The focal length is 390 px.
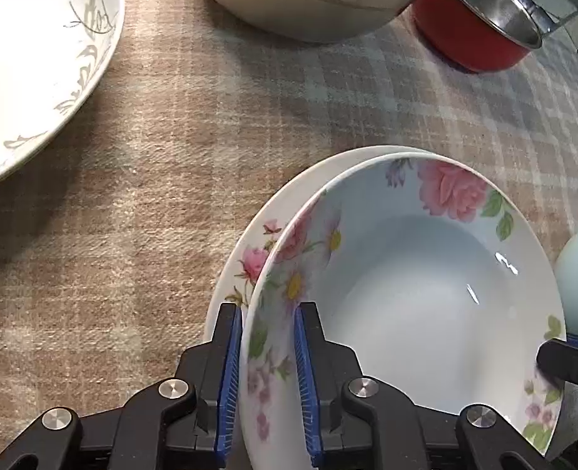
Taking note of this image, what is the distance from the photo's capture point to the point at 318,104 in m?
0.198

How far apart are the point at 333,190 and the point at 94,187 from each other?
0.101 m

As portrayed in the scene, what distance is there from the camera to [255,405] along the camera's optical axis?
4.36 inches

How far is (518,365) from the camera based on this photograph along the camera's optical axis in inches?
6.85

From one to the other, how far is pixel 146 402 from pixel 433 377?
0.145m

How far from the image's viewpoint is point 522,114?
27.6 centimetres

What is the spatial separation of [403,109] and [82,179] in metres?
0.183

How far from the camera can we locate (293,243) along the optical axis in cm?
12.8

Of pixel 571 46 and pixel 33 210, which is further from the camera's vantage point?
pixel 571 46

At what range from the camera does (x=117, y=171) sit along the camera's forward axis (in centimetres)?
15.5

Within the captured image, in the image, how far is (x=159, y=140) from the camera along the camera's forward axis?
0.533 feet

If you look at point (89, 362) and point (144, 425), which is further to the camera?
point (89, 362)

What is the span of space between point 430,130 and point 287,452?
0.196 meters

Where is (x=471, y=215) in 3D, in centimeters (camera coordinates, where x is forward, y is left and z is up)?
(18.3, -9.4, 0.9)

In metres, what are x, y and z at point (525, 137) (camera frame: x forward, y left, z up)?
(0.268, -0.197, 0.077)

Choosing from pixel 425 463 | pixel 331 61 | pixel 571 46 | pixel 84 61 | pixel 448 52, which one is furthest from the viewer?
pixel 571 46

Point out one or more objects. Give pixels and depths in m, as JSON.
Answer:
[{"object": "rose-pattern deep plate", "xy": [413, 293], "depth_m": 0.176}]

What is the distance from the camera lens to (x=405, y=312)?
0.172 meters
